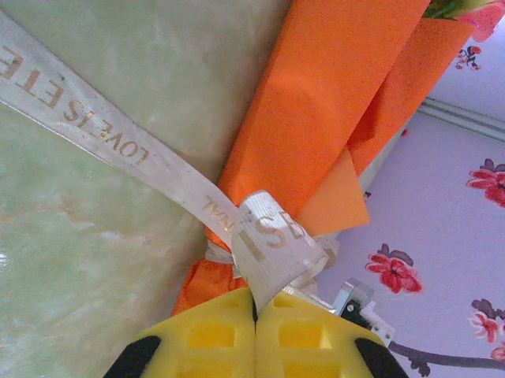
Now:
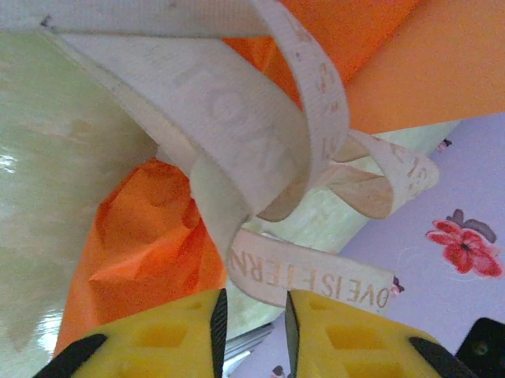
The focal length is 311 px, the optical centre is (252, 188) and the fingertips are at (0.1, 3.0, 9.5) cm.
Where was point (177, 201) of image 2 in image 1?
[223, 280]
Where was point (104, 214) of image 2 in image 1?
[186, 290]
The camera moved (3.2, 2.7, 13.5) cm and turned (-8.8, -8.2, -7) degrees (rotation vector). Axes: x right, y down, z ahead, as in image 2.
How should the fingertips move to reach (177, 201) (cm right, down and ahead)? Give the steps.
Match in image 1: (223, 280)
Lens distortion: small
Without the rotation = (223, 280) rotated by (8.8, 8.2, 7) degrees = (260, 228)
Shift in x = 260 - 177 = 83 px
Pixels from centre = 260 - 252 = 8 px
Depth = (focal length * move right - pixels from centre * move ahead) / shift = (311 * 3.2 - 8 * 13.5) / 83 = (995.2 - 108) / 83 = 887.2 / 83 = 10.7 cm
Right of the camera = (x - centre x) * depth / focal length = (177 - 252) * 10.7 / 311 = -2.6 cm
Down from the camera = (y - centre y) * depth / focal length = (201 - 188) * 10.7 / 311 = 0.4 cm
From the fingertips = (right, down, depth) - fingertips = (-2.6, 0.4, 10.7) - (0.1, 3.0, 9.5) = (-2.7, -2.6, 1.2) cm
Would closing now pinch that exact spot? no
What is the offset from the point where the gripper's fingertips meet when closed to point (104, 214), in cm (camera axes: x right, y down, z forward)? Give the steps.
Match in image 1: (186, 290)
Lens distortion: small
Without the rotation = (186, 290) rotated by (8.8, 8.2, 7) degrees = (225, 232)
Shift in x = 225 - 104 = 121 px
Pixels from centre = 225 - 252 = -27 px
Depth = (focal length * move right - pixels from centre * move ahead) / shift = (311 * 3.2 - (-27) * 13.5) / 121 = (995.2 - (-364.5)) / 121 = 1359.7 / 121 = 11.2 cm
Right of the camera = (x - centre x) * depth / focal length = (104 - 252) * 11.2 / 311 = -5.3 cm
Down from the camera = (y - centre y) * depth / focal length = (214 - 188) * 11.2 / 311 = 0.9 cm
From the fingertips = (right, down, depth) - fingertips = (-5.3, 0.9, 11.2) - (0.1, 3.0, 9.5) = (-5.4, -2.1, 1.7) cm
Would closing now pinch that exact spot? no
